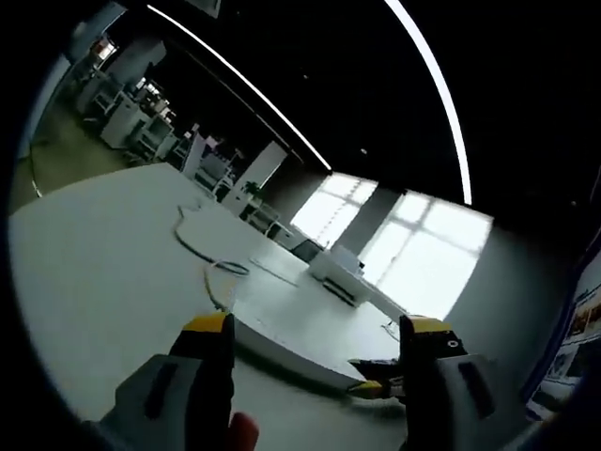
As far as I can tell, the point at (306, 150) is 527 cm from the camera.
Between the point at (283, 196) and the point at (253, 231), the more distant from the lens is the point at (283, 196).
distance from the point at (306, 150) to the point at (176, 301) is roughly 554 cm
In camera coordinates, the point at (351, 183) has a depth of 425 cm.
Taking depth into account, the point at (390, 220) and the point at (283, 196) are 346 cm apart.
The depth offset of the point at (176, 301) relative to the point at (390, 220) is -296 cm.
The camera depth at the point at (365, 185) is 394 cm.
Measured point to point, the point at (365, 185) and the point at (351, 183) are 40 cm apart.
